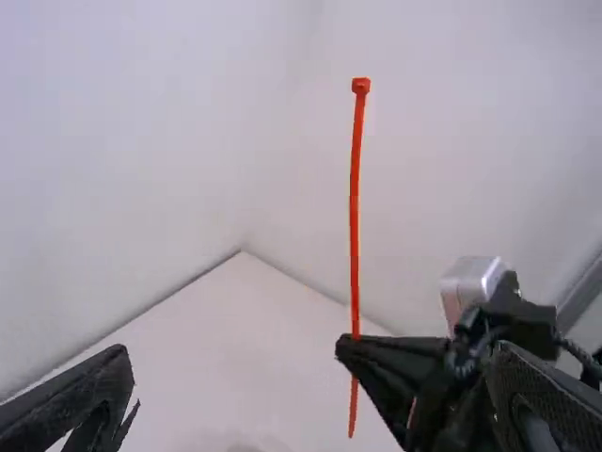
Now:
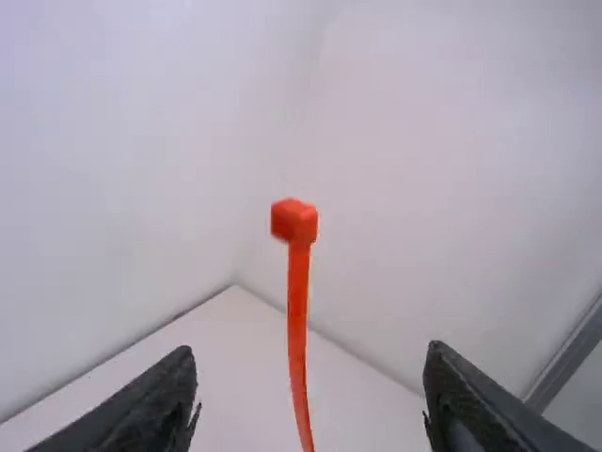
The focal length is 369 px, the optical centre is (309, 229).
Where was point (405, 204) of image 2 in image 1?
[410, 166]
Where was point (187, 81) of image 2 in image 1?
[191, 43]
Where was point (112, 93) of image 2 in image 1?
[118, 56]
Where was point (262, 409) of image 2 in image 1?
[276, 365]
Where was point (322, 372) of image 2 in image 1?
[330, 331]
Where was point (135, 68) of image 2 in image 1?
[140, 29]
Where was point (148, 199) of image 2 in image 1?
[157, 165]
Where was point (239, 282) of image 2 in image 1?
[247, 249]
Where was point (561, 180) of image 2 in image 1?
[566, 137]
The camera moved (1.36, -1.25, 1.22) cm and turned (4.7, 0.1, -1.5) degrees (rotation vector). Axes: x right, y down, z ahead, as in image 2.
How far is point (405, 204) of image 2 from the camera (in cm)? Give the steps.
In image 1: (410, 166)
Lens distortion: small
With the camera's turn undone = (410, 166) rotated by (-4.7, -0.1, 1.5) degrees = (409, 199)
Shift in y = 199 - 204 = -5 px, too small to triangulate
Depth by eye ≈ 86.9 cm
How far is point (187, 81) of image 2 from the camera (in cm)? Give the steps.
In image 1: (191, 43)
Lens distortion: small
With the camera's turn undone = (191, 43) rotated by (-4.7, -0.1, 1.5) degrees = (199, 77)
Shift in x = 199 - 187 = 12 px
Pixels from centre = 199 - 309 = -110 px
Depth = (focal length * move right - pixels from centre * move ahead) / shift = (369 * 1.36 - (-110) * 1.22) / 12 = (501.84 - (-134.2)) / 12 = 636.04 / 12 = 53.0 cm
